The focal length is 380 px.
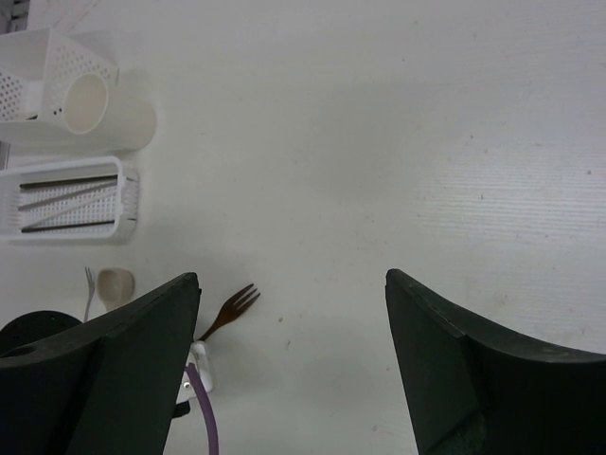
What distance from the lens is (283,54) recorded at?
1.455 feet

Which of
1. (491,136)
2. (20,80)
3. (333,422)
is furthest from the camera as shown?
(20,80)

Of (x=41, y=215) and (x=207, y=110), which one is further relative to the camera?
(x=41, y=215)

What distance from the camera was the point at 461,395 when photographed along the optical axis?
76 mm

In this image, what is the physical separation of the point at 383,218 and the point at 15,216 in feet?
1.887

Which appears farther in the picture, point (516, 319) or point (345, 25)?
point (345, 25)

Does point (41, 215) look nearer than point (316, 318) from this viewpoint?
No

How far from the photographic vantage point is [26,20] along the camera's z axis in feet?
2.162

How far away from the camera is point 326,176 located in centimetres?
40.9

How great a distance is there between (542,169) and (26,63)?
0.688 meters

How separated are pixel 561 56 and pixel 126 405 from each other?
1.385 ft

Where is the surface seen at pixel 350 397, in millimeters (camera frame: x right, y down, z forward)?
(47, 169, 377)

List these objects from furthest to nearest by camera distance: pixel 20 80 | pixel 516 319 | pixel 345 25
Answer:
pixel 20 80 > pixel 345 25 > pixel 516 319

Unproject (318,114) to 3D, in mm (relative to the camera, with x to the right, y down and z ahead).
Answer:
(16, -130, 419)

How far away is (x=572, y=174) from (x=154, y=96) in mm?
499

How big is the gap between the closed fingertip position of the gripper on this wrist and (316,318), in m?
0.261

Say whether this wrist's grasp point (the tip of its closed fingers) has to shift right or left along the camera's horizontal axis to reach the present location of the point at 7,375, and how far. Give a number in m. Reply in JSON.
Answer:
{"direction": "left", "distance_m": 0.038}

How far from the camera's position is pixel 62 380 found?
0.065m

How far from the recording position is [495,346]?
2.83 inches

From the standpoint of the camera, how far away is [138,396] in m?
0.094

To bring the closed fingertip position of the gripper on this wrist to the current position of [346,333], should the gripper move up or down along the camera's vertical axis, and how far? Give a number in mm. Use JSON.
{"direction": "down", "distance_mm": 87}

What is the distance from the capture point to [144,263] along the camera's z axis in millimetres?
492

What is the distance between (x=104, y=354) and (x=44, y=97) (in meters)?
0.492

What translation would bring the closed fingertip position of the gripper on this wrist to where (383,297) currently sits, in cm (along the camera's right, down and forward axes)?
(8.4, 4.8, 22.5)

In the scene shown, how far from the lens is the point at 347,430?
1.230 ft

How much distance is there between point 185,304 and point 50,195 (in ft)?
1.847

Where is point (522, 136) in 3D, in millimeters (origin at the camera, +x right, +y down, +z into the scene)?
(201, -87, 342)
